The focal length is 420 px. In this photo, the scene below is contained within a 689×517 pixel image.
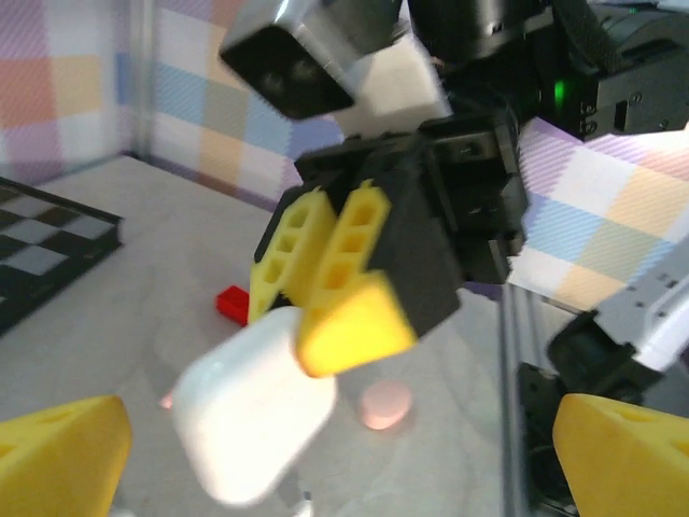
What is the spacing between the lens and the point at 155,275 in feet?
1.72

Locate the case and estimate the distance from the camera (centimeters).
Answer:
[253,415], 11.4 centimeters

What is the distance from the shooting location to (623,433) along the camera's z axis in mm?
71

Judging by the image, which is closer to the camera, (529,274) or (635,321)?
(635,321)

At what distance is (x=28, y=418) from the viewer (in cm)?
7.8

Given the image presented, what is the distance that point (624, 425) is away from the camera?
7.2cm

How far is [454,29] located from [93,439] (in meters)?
0.20

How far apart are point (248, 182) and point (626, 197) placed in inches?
25.06

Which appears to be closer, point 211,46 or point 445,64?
point 445,64

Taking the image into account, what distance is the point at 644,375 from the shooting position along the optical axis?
1.199 ft

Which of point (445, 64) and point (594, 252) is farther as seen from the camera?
point (594, 252)

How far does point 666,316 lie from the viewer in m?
0.35

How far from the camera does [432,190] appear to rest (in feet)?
0.51

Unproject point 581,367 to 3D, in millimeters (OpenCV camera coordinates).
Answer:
(226, 100, 389)

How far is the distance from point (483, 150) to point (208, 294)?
17.19 inches

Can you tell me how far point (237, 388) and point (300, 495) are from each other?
0.29m

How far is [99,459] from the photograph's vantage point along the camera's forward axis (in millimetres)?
82

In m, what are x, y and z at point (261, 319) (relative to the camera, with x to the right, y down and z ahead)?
(-0.025, 0.020, 0.139)
